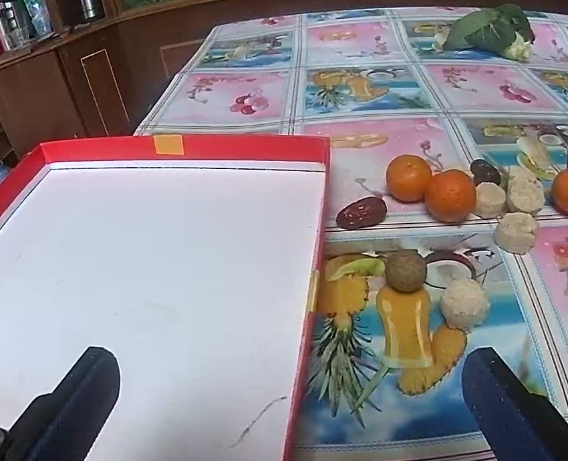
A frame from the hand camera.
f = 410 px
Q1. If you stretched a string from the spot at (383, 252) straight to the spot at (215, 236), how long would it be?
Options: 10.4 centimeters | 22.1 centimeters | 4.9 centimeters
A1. 10.4 centimeters

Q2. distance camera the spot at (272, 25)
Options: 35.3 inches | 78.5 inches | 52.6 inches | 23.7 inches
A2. 23.7 inches

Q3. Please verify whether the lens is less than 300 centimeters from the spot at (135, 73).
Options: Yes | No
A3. Yes

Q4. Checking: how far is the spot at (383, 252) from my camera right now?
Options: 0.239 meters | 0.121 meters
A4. 0.239 meters

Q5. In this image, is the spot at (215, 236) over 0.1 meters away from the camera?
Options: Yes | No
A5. Yes

